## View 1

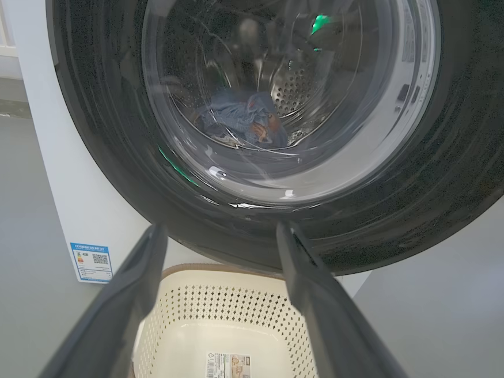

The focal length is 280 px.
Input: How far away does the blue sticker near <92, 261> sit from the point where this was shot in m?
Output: 0.470 m
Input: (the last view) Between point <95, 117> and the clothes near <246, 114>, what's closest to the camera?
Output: Point <95, 117>
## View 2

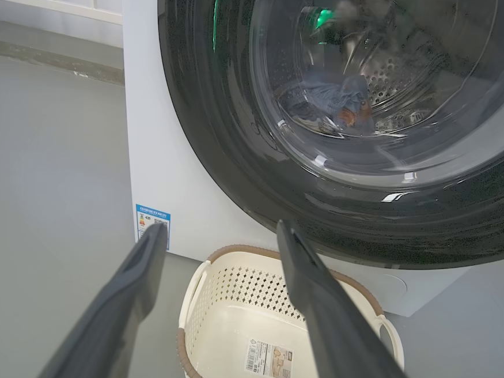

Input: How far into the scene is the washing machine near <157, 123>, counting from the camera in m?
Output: 0.351 m
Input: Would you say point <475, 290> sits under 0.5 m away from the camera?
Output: Nope
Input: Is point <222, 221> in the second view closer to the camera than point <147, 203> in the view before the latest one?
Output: Nope
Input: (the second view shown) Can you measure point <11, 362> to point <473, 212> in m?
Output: 0.627 m
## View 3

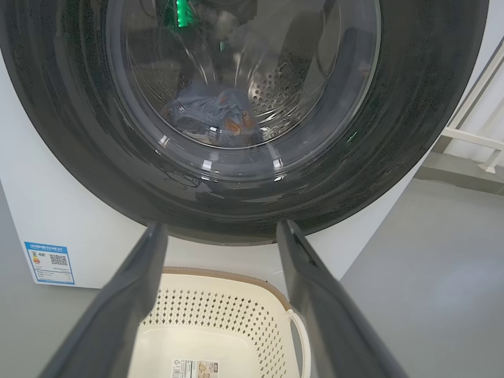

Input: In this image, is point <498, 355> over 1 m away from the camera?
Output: Nope
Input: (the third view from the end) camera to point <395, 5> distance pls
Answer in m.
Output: 0.298 m
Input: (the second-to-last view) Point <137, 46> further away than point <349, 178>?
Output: Nope
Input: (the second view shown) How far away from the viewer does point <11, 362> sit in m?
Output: 0.355 m
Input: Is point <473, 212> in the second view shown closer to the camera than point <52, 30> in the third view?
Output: Nope
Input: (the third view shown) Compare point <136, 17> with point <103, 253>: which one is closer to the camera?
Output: Point <136, 17>
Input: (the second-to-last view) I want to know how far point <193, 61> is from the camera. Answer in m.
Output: 0.278 m
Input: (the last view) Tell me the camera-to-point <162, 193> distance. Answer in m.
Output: 0.339 m
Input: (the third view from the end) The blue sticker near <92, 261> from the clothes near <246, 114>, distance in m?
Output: 0.363 m
